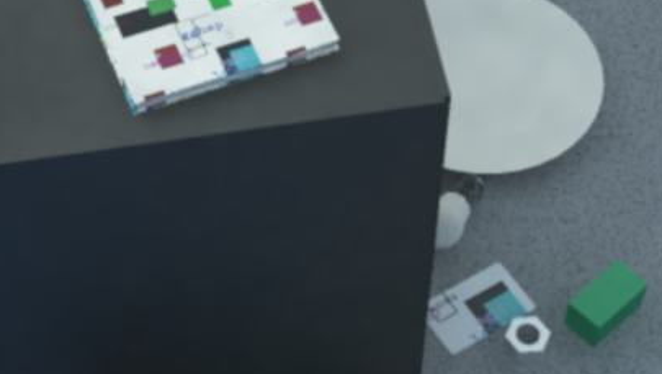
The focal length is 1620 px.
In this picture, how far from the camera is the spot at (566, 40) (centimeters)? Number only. 151
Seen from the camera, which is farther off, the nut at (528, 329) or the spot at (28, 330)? nut at (528, 329)
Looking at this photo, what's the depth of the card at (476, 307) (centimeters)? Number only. 136
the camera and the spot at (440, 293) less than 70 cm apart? no
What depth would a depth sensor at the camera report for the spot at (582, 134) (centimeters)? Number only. 144
